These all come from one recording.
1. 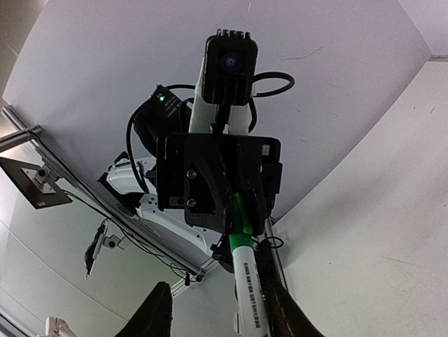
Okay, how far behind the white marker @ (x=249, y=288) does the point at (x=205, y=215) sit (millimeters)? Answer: around 65 millimeters
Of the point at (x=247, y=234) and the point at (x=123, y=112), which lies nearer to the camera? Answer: the point at (x=247, y=234)
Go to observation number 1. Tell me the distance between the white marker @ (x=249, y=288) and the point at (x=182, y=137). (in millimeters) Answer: around 119 millimeters
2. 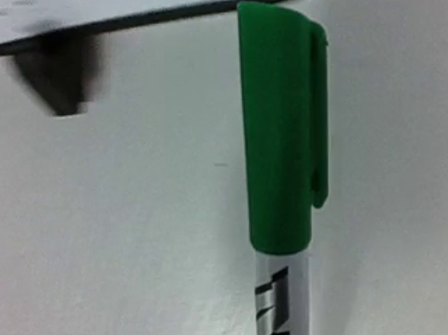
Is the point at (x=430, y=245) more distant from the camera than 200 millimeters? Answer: no
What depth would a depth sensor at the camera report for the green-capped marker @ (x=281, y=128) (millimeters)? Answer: around 76 millimeters
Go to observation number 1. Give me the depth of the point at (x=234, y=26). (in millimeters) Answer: around 519 millimeters
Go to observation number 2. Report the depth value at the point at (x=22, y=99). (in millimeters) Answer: around 179 millimeters
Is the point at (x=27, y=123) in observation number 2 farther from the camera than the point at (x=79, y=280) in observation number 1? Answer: no
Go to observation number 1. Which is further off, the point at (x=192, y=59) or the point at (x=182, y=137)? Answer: the point at (x=192, y=59)
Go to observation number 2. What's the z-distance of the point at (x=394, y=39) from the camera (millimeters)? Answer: around 149 millimeters
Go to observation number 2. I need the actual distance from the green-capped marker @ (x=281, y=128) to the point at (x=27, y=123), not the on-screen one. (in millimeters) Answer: around 136 millimeters
